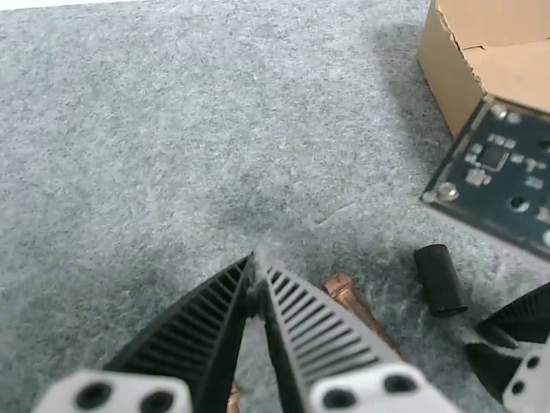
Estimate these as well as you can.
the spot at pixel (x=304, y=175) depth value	248 mm
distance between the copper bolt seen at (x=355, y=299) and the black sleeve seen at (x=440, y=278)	45 mm
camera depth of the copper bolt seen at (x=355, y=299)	196 mm
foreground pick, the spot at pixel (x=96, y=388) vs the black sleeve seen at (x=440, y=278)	the spot at pixel (x=96, y=388)
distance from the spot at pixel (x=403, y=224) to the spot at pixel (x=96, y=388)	191 mm
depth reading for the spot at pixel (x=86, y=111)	286 mm
